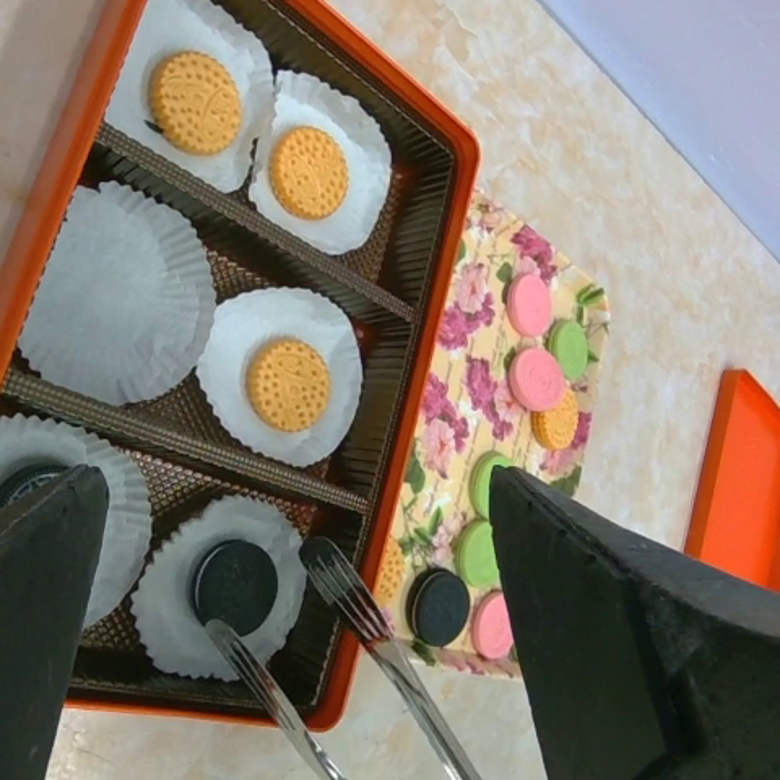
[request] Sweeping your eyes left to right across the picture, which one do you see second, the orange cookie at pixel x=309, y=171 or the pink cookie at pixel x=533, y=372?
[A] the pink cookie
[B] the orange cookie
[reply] A
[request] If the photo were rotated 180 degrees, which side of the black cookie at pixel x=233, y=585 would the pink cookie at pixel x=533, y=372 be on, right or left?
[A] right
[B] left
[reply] B
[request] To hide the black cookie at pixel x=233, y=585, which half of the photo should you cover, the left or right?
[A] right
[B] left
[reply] B
